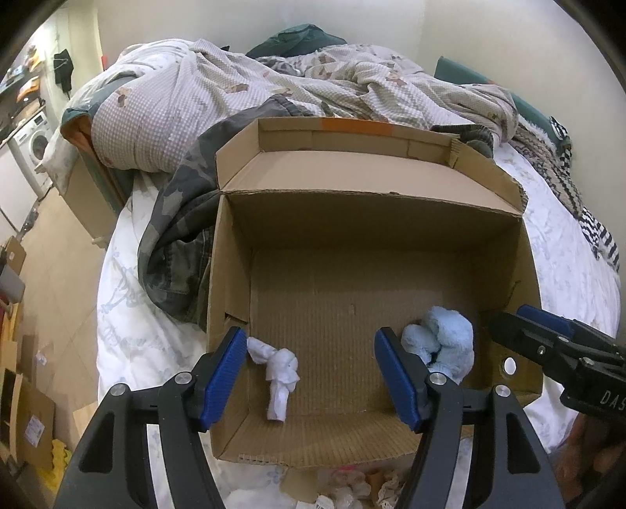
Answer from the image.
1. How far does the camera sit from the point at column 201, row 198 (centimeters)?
25.6
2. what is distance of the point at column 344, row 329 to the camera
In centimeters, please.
23.3
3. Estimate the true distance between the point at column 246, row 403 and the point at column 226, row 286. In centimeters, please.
11.5
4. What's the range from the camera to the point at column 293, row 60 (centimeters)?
81.8
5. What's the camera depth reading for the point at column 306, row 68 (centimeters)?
72.5
